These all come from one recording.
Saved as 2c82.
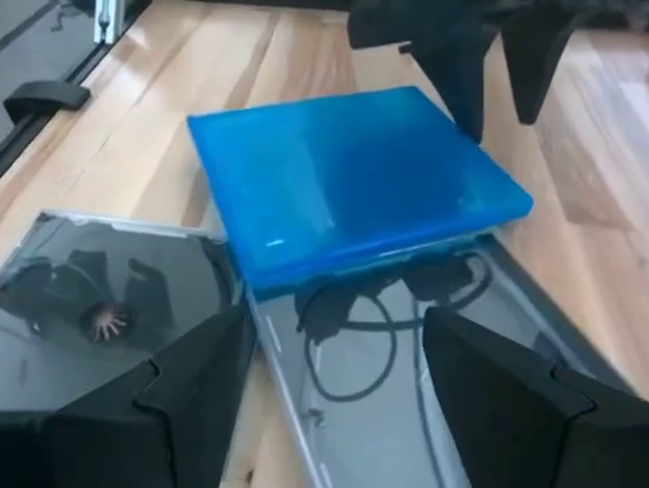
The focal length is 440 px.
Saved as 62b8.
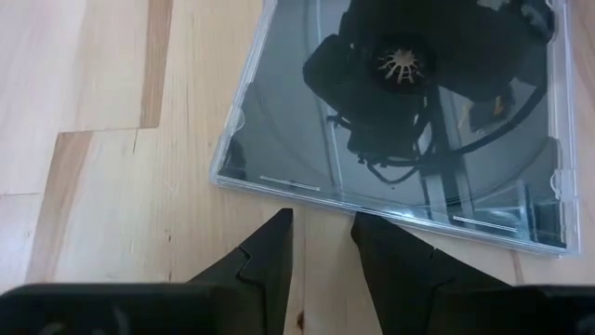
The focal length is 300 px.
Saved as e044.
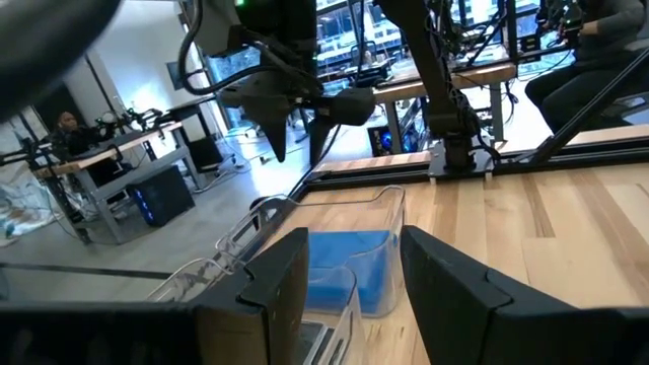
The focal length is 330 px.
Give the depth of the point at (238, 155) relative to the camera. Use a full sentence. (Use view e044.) The distance from the camera to the point at (238, 155) is 196.9 inches.
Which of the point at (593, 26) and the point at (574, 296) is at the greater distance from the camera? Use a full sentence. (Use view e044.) Seen from the camera, of the point at (593, 26) and the point at (574, 296) the further one is the point at (593, 26).
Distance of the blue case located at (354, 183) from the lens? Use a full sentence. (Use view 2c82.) The camera sees the blue case located at (354, 183) at a depth of 9.7 inches.
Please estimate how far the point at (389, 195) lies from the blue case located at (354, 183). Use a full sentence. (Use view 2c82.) As the crow flies, the point at (389, 195) to the blue case located at (354, 183) is 0.8 inches.
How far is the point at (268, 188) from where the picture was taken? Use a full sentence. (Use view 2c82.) The range from the camera to the point at (268, 188) is 9.4 inches.
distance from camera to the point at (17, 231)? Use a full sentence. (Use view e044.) The range from the camera to the point at (17, 231) is 160.9 inches.
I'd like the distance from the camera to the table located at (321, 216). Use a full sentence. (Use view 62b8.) The table located at (321, 216) sits 4.4 inches from the camera.
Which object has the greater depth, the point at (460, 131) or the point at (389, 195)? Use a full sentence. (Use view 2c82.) Seen from the camera, of the point at (460, 131) and the point at (389, 195) the further one is the point at (460, 131).
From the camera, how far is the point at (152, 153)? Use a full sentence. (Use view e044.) Along the camera's viewing axis, the point at (152, 153) is 155.4 inches out.
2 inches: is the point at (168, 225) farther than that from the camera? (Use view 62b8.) yes
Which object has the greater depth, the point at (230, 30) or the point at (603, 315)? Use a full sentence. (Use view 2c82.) Measured from the camera, the farther of the point at (230, 30) and the point at (603, 315) is the point at (230, 30).
